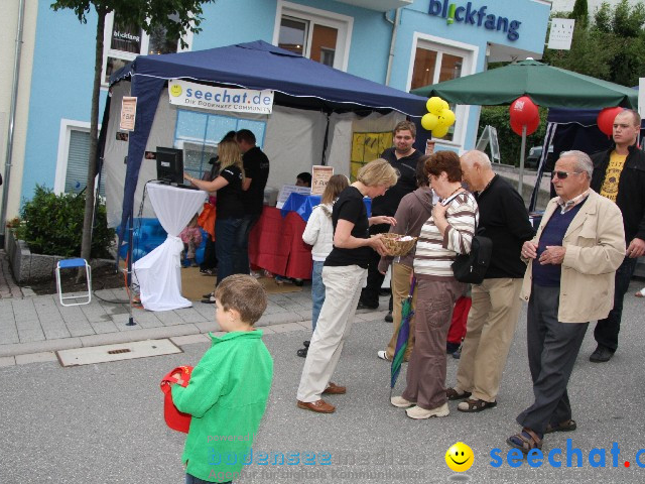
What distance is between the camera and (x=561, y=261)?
148 inches

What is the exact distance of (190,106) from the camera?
678 centimetres

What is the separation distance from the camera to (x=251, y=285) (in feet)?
8.45

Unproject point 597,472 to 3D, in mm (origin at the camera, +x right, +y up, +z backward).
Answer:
(1620, -1358, -3851)

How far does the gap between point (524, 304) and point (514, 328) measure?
3939 millimetres

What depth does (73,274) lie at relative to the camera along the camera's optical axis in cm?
800

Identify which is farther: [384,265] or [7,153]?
[7,153]

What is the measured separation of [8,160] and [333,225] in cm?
721

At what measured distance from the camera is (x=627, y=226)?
5367 millimetres

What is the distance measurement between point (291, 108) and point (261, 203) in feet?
10.9

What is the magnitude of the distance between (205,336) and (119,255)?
2000mm

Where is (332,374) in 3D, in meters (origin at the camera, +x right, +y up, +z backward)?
(0.07, -1.00, -4.90)

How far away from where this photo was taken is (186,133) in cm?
898

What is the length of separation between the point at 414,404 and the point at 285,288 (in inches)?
148

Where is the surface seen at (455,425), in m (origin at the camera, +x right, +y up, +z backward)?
(0.89, -1.23, -4.38)

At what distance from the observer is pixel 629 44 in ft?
93.0

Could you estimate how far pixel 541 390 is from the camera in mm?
3893

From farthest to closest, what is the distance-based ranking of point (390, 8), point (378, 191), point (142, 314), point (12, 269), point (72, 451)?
point (390, 8) > point (12, 269) > point (142, 314) > point (378, 191) > point (72, 451)

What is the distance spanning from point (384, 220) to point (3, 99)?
24.8 ft

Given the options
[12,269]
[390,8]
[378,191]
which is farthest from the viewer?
[390,8]

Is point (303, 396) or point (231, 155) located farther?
point (231, 155)

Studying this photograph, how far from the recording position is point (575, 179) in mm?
3783

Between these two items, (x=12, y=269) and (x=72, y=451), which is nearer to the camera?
(x=72, y=451)
